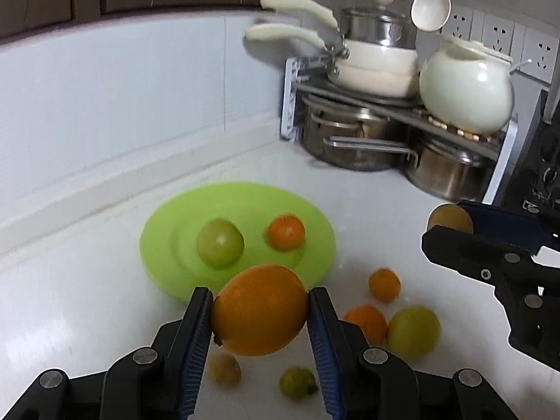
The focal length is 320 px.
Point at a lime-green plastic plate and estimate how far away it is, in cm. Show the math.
Pixel: (163, 232)
Opposite edges: (139, 250), (332, 226)
Size in pixels = √((332 − 139)² + (250 − 226)²) = 194 px
Real size ≈ 22.6 cm
Distance = focal length × real size ÷ size in pixels = 320 × 22.6 ÷ 194 = 37.3 cm
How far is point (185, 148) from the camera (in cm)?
49.5
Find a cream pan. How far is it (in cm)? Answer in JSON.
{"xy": [374, 65], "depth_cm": 45.6}
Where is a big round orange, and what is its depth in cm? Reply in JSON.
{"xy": [259, 310], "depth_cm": 10.5}
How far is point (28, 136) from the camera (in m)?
0.317
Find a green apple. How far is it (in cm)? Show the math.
Pixel: (219, 243)
Opposite edges: (220, 218), (220, 269)
Size in pixels = 269 − 218 = 51 px
Real size ≈ 5.2 cm
Distance = focal length × real size ÷ size in pixels = 320 × 5.2 ÷ 51 = 32.6 cm
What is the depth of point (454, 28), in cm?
46.6
